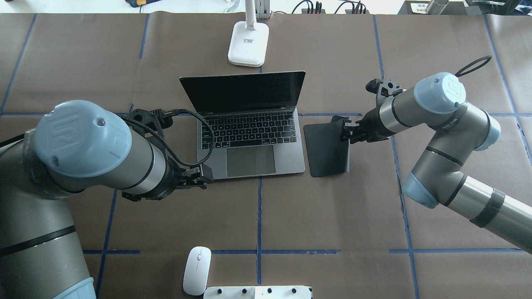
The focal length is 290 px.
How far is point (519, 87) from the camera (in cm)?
93.7
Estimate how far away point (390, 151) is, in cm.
85.8
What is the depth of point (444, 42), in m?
1.00
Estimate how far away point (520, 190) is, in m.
0.82
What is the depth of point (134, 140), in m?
0.33
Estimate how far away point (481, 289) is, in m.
0.73
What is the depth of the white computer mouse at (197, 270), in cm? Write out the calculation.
Endpoints: (186, 269), (208, 272)
Actual size ≈ 5.6 cm
Size in pixels = √((208 − 186)² + (272 − 269)²) = 22 px
Distance from the camera = focal length × actual size ÷ size in pixels = 290 × 5.6 ÷ 22 = 73.8 cm
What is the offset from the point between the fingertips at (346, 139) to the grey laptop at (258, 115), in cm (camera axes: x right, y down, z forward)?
-25.0, -7.6, 6.4
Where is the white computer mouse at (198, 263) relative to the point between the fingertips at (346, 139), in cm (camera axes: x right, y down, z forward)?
-39.4, 31.0, -10.7
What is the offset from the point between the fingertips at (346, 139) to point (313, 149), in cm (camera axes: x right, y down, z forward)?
-8.8, 2.8, 3.0
